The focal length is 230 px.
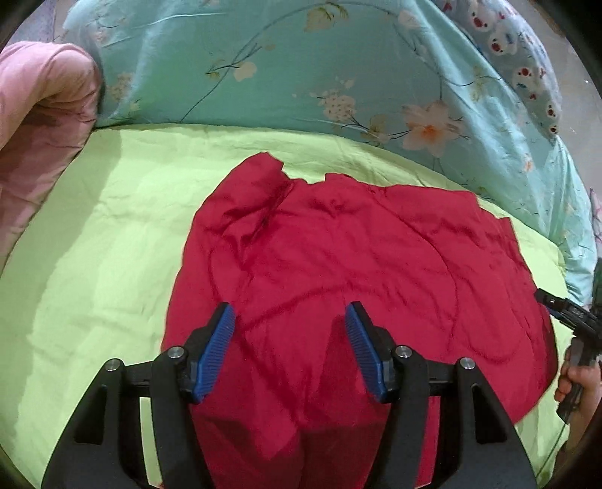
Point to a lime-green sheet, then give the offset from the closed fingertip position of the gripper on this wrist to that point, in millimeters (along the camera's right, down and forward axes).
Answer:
[94,263], offset (-220, -15, 61)

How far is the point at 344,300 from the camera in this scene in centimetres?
13.6

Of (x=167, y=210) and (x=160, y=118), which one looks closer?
(x=167, y=210)

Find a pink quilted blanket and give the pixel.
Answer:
[41, 113]

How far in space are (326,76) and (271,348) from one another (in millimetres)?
316

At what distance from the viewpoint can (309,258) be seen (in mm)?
152

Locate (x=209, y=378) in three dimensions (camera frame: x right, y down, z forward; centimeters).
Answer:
(-2.9, 4.7, 7.0)

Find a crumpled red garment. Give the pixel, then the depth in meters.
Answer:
(339,271), 0.149 meters

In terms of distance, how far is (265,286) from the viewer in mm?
137

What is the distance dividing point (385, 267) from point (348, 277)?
0.031 m

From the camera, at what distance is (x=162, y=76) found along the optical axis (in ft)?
0.769

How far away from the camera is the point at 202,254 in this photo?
0.146m

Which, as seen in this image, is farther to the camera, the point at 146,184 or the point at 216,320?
the point at 146,184

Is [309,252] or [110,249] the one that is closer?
[309,252]

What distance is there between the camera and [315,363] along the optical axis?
0.369 feet

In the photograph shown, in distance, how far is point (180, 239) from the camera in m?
0.232

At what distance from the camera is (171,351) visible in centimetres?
7.1

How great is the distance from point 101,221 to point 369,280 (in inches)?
11.94

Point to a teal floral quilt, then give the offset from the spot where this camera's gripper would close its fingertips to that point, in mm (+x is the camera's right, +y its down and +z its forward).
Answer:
(301, 75), offset (16, -263, 119)

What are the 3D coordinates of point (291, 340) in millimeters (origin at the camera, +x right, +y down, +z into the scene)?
(1, 51, 118)
